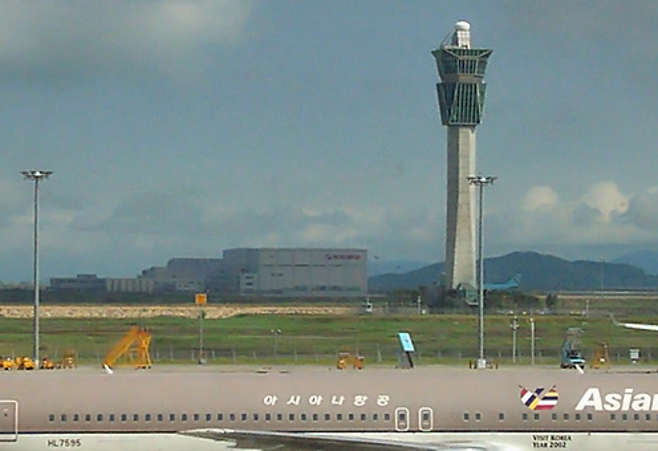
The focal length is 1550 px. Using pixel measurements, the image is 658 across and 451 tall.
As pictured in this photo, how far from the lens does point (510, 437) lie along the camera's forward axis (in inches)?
1665

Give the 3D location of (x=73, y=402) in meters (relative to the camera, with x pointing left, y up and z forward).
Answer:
(6.99, -4.85, 42.15)

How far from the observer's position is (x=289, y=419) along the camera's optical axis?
42.7 m

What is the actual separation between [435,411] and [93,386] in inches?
375

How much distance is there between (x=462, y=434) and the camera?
42.2 m

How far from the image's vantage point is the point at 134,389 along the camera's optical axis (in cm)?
4277

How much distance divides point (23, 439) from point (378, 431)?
9.66 meters

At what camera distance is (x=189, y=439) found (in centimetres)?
4179

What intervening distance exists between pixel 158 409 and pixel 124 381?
1772 mm

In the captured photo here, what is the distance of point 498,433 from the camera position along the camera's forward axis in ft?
139

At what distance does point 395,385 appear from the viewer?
4338cm

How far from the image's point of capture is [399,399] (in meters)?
42.7

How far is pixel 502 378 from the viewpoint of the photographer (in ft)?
144

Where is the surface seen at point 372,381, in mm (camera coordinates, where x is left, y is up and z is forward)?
(-1227, -4441, 43792)

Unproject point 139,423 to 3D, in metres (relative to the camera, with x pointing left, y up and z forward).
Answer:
(5.15, -5.41, 41.95)

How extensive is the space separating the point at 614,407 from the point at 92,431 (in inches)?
569
